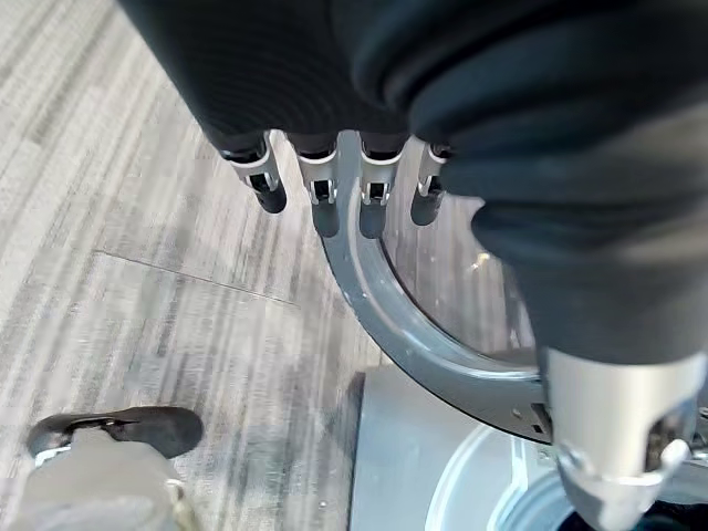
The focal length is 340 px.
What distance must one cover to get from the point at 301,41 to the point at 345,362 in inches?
23.78

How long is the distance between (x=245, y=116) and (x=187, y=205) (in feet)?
1.708

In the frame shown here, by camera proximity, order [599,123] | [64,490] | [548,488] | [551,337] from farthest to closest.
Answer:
[548,488] → [64,490] → [551,337] → [599,123]

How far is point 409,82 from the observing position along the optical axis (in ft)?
0.191

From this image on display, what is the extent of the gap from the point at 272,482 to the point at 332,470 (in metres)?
0.102

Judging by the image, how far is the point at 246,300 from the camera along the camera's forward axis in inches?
21.72

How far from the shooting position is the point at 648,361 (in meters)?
0.065

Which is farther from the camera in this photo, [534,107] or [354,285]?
[354,285]

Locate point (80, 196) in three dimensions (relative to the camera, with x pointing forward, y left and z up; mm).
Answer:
(465, 378, 121)

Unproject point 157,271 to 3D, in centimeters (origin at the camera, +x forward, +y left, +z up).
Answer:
(49.3, 28.9, 2.1)

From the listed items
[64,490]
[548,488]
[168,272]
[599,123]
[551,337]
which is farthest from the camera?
[168,272]

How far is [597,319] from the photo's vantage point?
0.208 feet

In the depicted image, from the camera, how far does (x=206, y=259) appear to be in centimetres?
53.2

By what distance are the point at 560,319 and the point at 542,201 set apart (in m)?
0.025

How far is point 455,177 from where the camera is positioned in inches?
2.68

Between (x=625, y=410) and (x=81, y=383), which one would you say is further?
(x=81, y=383)

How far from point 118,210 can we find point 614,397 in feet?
1.915

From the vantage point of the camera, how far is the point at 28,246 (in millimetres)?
425

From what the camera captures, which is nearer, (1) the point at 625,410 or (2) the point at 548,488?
(1) the point at 625,410

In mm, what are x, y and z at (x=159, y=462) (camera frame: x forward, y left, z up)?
(288, 167, -147)

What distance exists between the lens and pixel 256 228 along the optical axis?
0.589 meters

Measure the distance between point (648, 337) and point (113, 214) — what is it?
0.586 m

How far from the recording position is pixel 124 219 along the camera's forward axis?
1.598 ft
